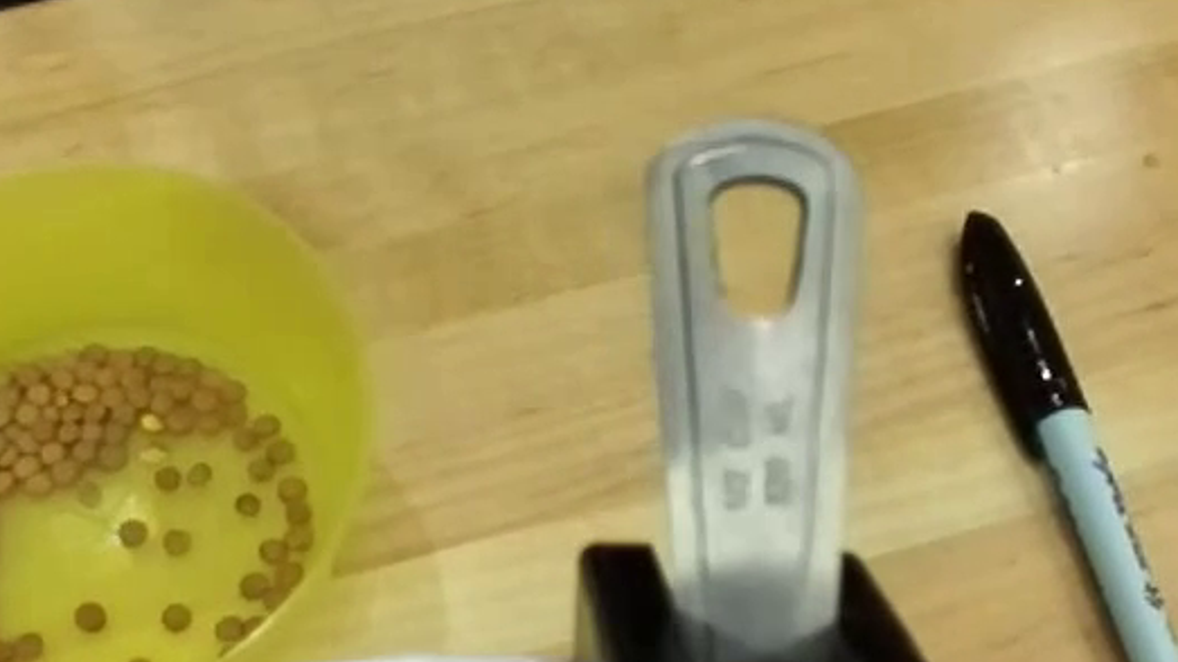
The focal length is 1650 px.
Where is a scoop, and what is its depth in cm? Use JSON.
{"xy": [755, 455], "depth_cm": 15.5}
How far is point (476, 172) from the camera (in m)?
0.372
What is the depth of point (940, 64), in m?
0.381
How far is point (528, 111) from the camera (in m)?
0.379
